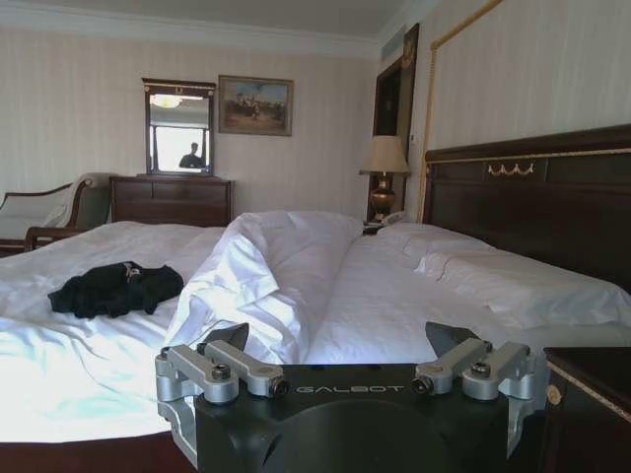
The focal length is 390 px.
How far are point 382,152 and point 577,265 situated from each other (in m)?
1.902

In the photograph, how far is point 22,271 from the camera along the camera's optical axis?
1257 mm

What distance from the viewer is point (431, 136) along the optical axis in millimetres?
2879

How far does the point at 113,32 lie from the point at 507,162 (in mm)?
3993

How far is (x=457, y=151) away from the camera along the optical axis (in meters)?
2.357

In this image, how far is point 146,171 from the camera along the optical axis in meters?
4.138

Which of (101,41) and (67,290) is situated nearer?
(67,290)

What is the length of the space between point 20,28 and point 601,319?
5.136 meters

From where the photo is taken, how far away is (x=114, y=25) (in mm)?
3894

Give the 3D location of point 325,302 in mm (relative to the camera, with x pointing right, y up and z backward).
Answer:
(26, -175, -1122)

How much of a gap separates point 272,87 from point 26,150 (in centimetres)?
263.3

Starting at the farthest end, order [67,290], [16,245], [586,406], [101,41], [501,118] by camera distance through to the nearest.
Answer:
[101,41], [16,245], [501,118], [67,290], [586,406]

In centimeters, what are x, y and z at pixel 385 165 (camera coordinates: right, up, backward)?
(55.2, 60.8, -310.2)

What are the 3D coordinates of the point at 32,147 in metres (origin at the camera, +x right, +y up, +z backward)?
(-2.940, 0.971, -3.983)

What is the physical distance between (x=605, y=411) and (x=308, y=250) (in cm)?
87.3

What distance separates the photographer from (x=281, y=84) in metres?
4.211

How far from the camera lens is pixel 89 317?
0.951 metres

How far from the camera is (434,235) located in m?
2.171

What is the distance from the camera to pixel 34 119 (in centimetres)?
394.1

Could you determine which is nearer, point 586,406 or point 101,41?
point 586,406

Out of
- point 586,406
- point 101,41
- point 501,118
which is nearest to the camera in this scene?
point 586,406

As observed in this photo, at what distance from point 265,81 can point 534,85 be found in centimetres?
303.5

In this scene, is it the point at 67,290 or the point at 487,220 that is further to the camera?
the point at 487,220
